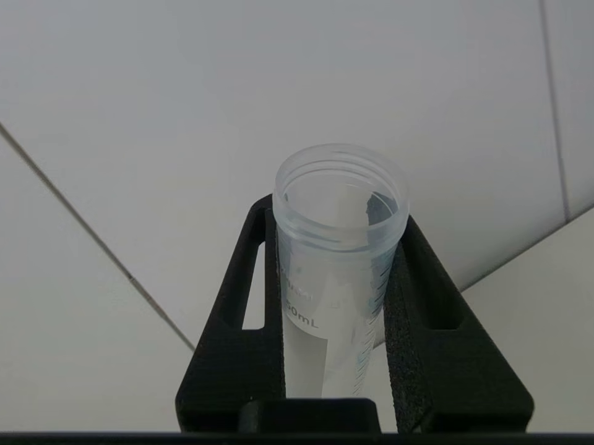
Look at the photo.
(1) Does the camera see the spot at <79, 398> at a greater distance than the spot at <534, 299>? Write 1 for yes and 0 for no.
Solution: 0
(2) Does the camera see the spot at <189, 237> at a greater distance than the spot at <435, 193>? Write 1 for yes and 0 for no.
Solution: 0
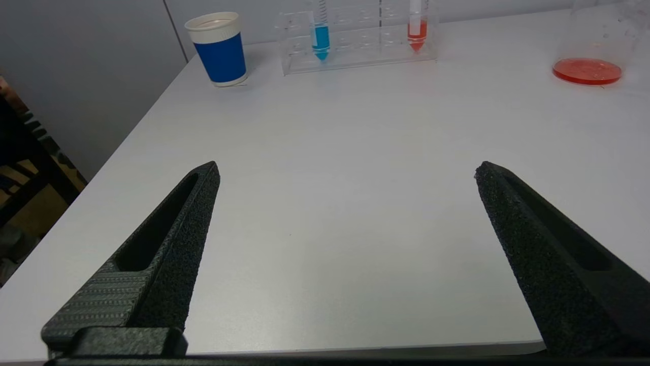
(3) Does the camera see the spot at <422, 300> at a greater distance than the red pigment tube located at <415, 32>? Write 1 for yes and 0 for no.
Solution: 0
